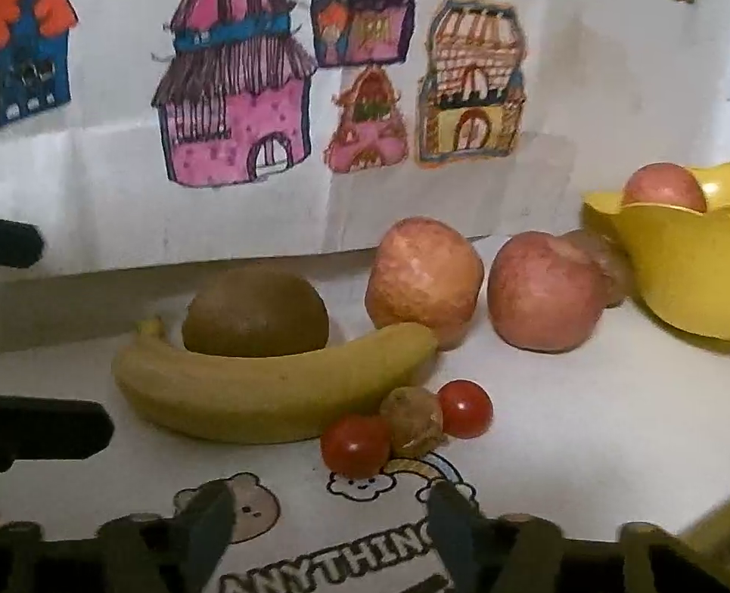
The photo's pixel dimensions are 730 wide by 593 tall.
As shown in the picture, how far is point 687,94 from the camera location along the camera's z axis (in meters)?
0.41

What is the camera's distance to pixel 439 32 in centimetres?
28.9

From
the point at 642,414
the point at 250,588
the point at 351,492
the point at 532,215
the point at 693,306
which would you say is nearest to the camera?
the point at 250,588

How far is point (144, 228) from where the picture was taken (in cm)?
25.9

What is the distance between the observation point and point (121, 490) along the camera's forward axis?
189 mm

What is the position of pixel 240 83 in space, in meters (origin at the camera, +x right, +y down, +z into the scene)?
(-0.058, -0.103, 0.255)

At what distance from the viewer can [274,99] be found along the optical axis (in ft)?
0.87

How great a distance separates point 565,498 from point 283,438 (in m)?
0.12

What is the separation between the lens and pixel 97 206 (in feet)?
0.81

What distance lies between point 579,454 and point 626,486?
0.03 m

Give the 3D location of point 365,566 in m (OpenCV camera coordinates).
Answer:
(0.001, 0.089, 0.174)

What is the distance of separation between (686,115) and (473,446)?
1.241 ft

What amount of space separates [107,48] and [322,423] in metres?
0.19

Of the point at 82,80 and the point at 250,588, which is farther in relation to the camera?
the point at 82,80

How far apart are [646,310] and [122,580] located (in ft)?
1.27

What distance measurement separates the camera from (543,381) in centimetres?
28.3

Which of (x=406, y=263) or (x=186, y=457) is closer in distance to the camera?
(x=186, y=457)

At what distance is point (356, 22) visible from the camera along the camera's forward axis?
263 mm

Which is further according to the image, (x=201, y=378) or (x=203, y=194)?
(x=203, y=194)

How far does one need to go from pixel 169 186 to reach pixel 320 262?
0.10 meters

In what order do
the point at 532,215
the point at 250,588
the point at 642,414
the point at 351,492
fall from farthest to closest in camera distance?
the point at 532,215
the point at 642,414
the point at 351,492
the point at 250,588

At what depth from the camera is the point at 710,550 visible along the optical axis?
175 millimetres

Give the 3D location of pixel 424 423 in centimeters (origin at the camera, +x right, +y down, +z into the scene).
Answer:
(2.3, 4.9, 21.5)
